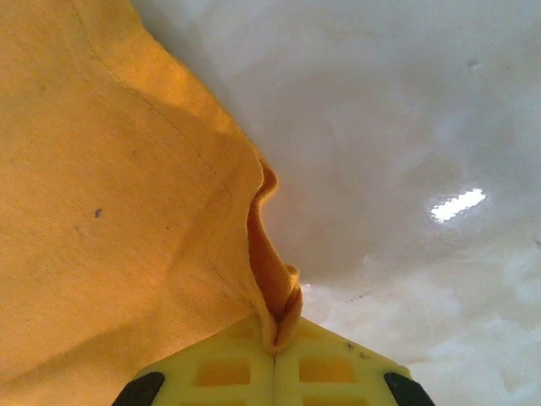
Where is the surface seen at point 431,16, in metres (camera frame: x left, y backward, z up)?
(-0.036, -0.078, 0.042)

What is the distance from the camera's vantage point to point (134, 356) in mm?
122

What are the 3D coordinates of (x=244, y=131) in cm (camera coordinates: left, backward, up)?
(0.7, -9.3, 1.9)

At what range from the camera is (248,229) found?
0.098 meters

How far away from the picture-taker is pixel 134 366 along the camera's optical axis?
12.4cm

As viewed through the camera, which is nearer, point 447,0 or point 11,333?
point 447,0

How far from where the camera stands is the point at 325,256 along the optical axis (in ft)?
0.335

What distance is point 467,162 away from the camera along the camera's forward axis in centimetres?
8.7

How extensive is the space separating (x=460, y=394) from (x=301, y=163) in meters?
0.093

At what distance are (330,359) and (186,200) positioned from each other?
2.27 inches

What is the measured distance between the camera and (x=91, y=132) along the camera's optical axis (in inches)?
3.90

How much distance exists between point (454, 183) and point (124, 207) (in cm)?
9.3

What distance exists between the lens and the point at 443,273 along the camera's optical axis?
0.099 m

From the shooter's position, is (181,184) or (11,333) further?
(11,333)

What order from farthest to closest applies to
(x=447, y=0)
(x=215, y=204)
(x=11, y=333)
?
1. (x=11, y=333)
2. (x=215, y=204)
3. (x=447, y=0)

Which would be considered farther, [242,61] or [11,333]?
[11,333]

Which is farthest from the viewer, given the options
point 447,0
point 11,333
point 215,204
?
point 11,333

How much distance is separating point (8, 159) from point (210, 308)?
0.075 meters

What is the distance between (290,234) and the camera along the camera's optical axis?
0.101 m

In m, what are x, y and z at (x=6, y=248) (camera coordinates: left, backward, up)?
(0.087, -0.115, -0.015)

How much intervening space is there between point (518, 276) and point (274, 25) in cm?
9.4

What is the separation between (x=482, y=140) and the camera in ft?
0.278
